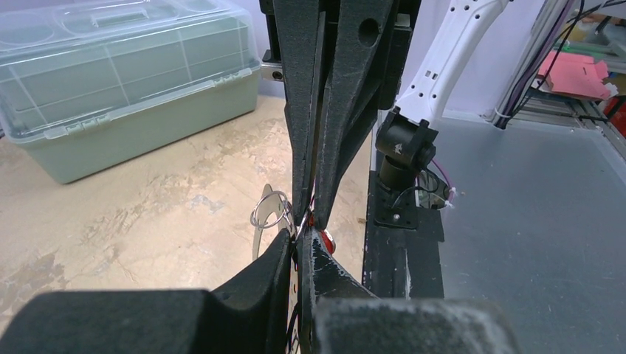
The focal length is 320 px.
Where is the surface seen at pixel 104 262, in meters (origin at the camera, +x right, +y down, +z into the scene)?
(-0.297, 0.115, 0.437)

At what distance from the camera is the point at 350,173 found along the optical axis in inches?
23.66

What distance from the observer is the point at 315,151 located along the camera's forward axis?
13.3 cm

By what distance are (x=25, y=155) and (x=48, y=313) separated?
0.739 meters

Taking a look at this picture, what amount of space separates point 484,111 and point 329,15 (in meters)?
0.756

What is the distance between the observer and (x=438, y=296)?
1.412 feet

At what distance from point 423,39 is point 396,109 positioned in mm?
290

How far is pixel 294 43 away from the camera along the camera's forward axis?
0.120 meters

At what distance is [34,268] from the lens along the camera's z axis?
0.423m

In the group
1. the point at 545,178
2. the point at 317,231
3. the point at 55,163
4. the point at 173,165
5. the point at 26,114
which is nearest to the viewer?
the point at 317,231

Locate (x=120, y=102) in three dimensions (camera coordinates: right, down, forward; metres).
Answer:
(-0.313, -0.123, 0.499)

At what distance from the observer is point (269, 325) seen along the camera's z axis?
0.242 ft

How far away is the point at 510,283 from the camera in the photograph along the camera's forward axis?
0.453 meters

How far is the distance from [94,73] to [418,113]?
47.7 centimetres

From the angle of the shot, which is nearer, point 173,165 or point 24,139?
point 24,139

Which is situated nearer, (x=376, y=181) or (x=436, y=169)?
(x=376, y=181)

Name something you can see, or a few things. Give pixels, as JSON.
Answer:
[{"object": "flat silver strip", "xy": [257, 239]}]

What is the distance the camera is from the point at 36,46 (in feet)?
1.387
